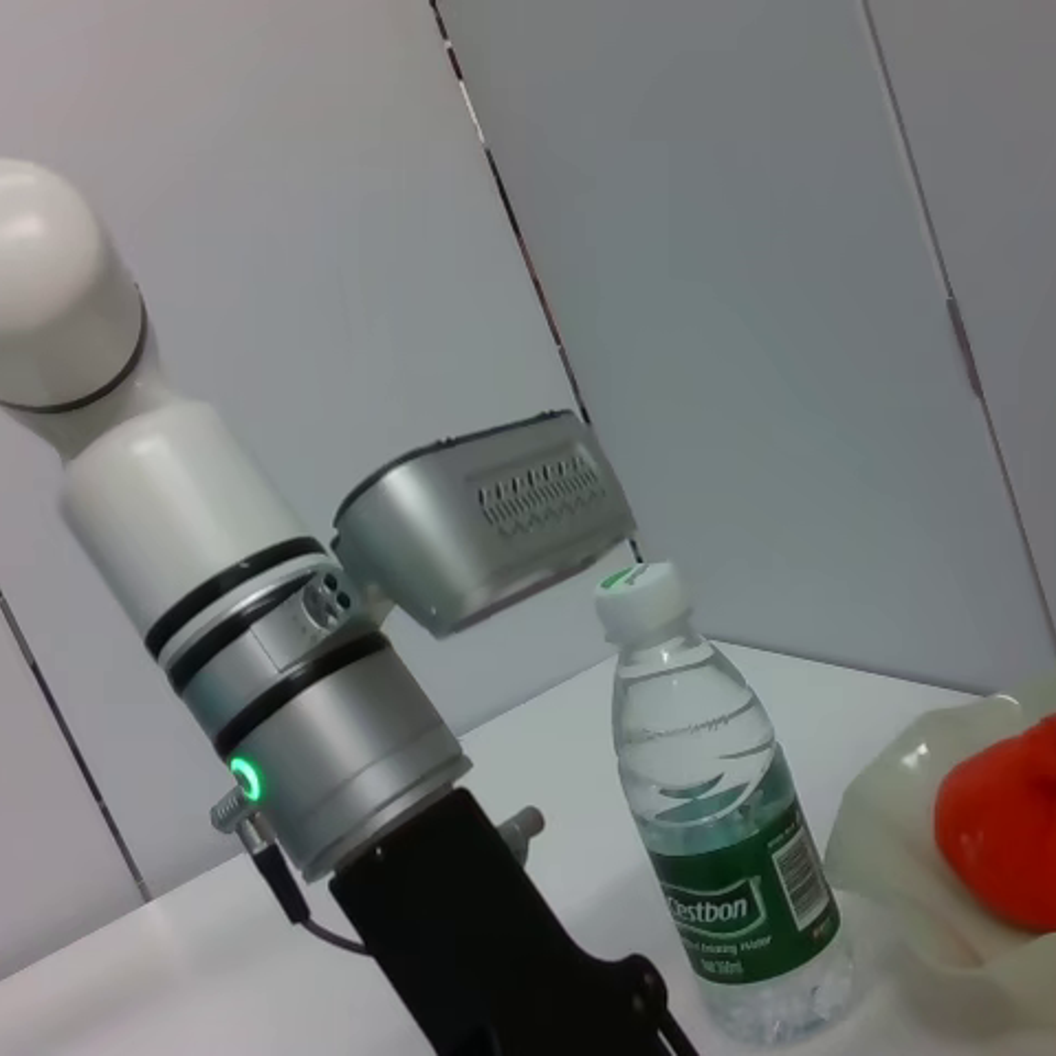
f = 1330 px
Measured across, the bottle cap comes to 1.2 inches.
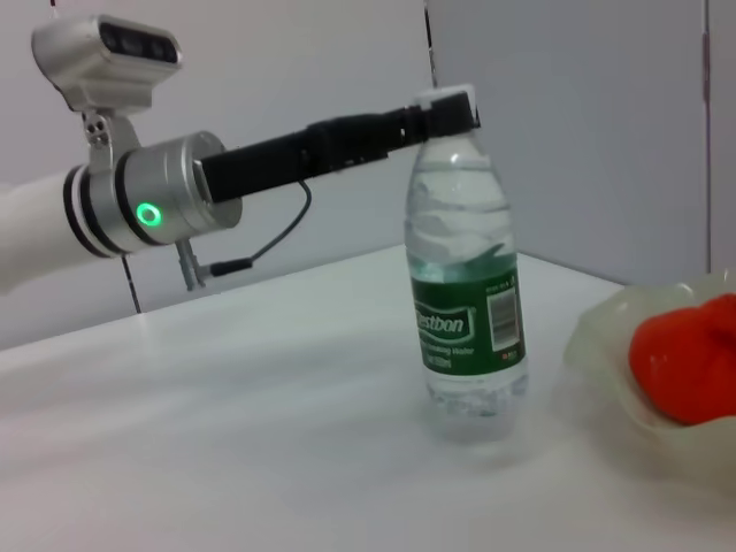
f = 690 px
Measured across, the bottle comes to 2.3 inches.
